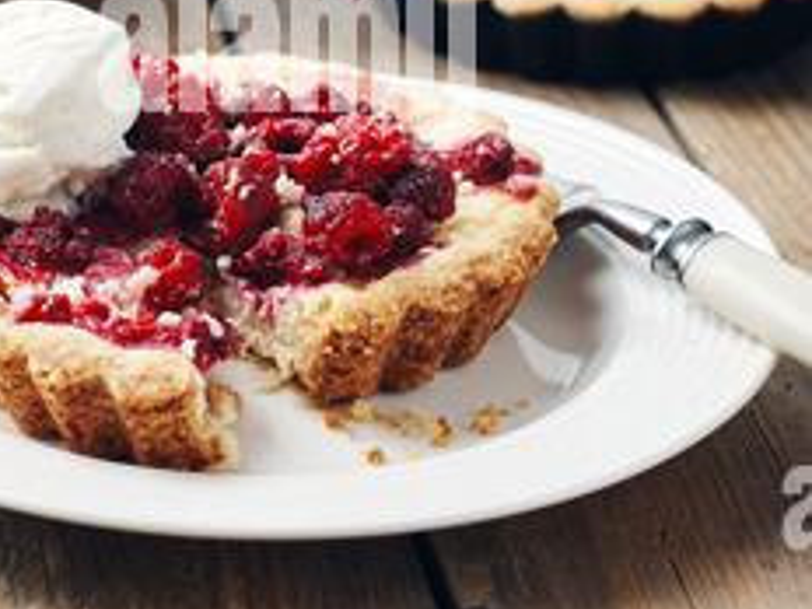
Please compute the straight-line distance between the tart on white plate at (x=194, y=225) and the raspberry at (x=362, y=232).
Approximately 0.032m
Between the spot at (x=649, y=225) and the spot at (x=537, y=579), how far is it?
Approximately 0.089m
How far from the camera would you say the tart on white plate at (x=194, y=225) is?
Approximately 0.692m
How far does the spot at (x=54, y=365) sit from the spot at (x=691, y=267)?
Approximately 0.121m
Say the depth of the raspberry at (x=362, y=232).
Approximately 0.679m
